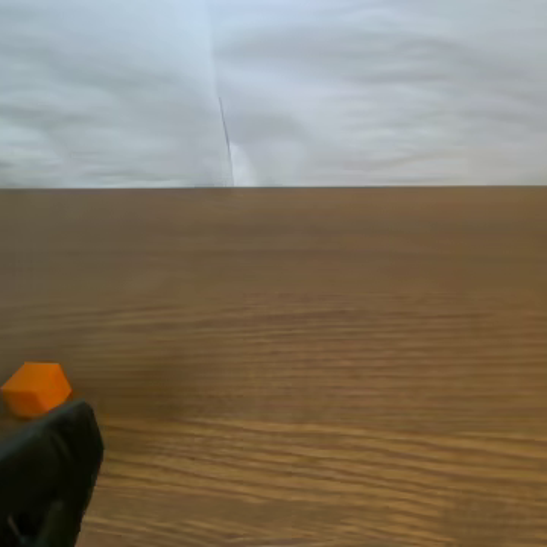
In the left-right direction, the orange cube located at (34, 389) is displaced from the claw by 20 cm to the left.
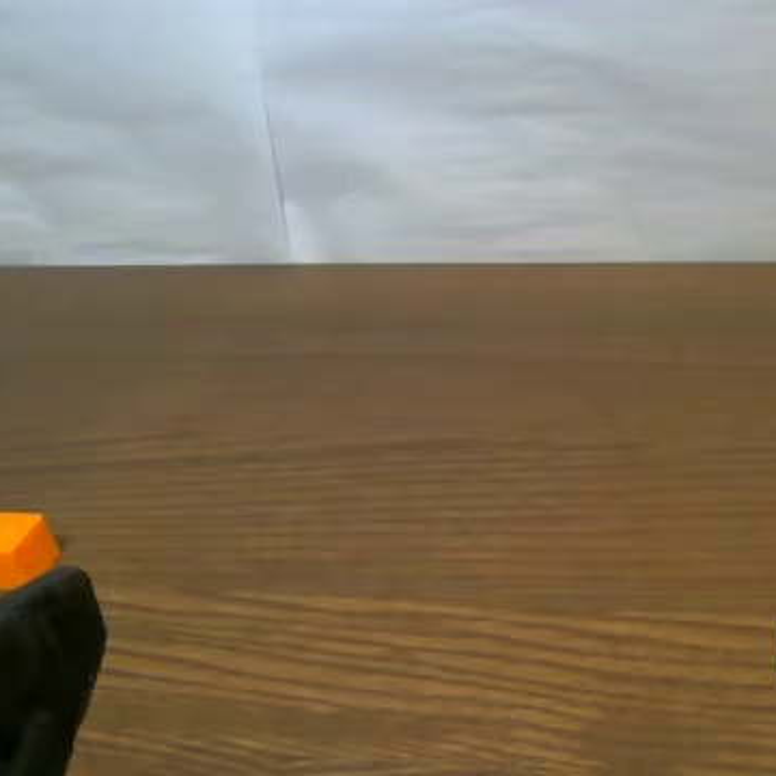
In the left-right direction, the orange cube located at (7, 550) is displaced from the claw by 20 cm to the left.
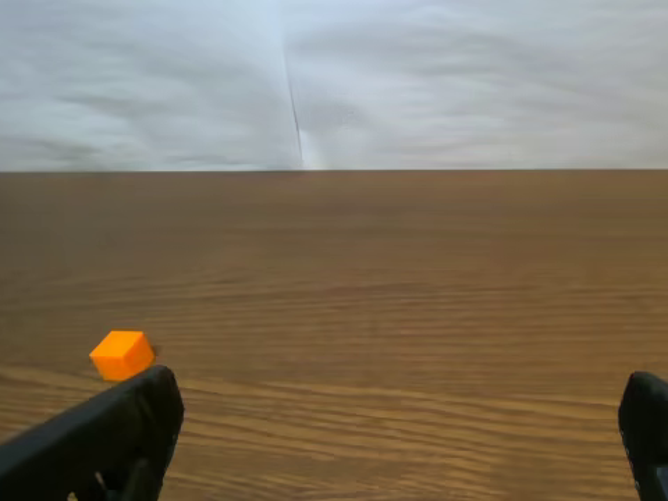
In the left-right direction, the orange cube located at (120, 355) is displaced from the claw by 20 cm to the left.
